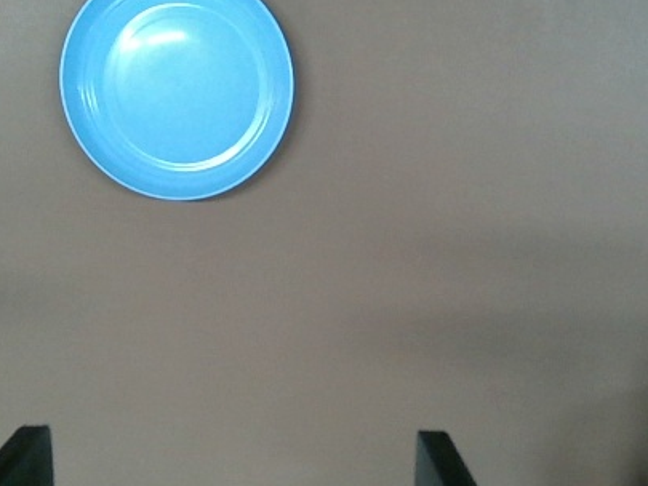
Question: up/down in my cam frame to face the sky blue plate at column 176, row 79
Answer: up

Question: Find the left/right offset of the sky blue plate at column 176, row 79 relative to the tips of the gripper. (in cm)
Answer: 7.6 cm to the left

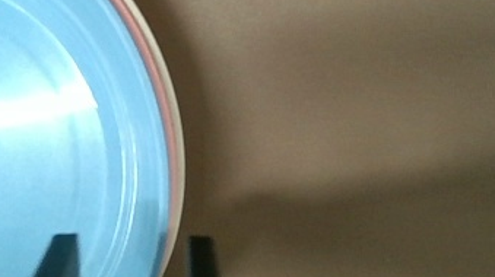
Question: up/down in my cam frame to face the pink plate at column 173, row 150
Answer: up

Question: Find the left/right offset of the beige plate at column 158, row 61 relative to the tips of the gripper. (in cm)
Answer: 0.7 cm to the right

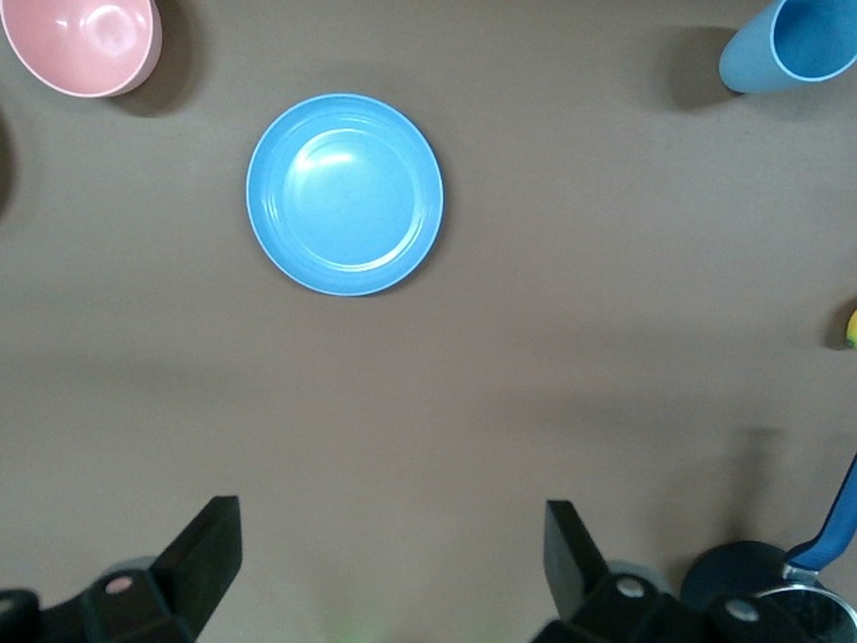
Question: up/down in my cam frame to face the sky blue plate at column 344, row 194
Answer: up

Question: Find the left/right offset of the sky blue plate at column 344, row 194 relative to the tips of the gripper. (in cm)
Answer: 7.6 cm to the left

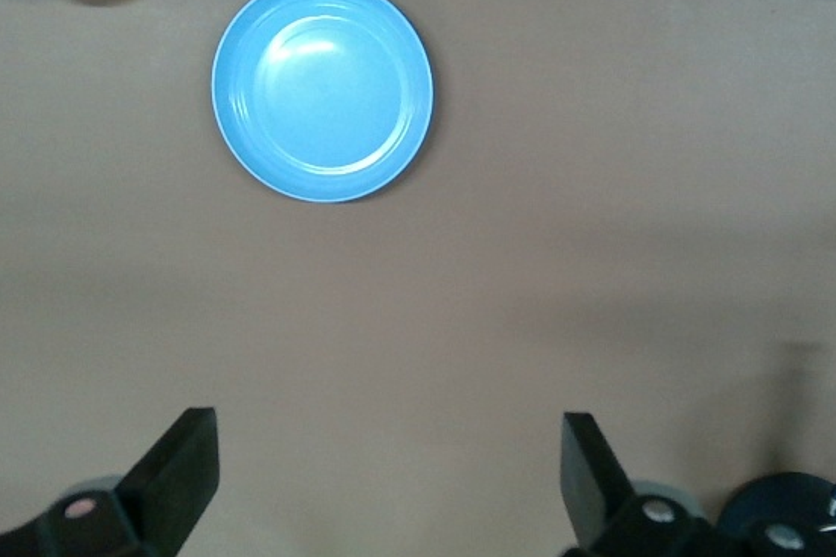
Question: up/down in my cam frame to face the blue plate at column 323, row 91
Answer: up

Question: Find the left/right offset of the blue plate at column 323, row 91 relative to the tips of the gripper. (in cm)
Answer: 8.8 cm to the left

